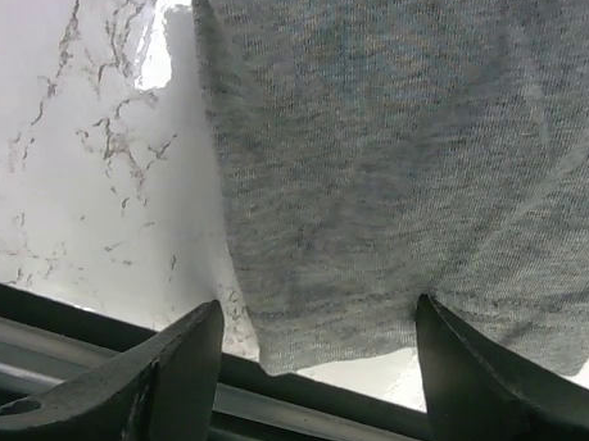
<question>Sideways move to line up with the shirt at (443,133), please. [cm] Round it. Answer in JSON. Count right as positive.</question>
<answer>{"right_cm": 3}</answer>
